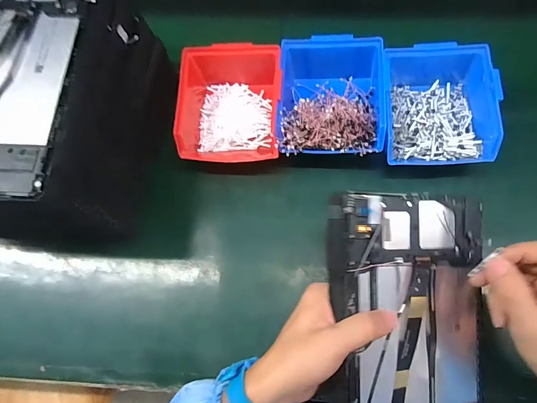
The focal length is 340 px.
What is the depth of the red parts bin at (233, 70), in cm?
42.4
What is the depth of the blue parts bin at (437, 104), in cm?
41.5
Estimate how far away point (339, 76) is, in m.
0.388
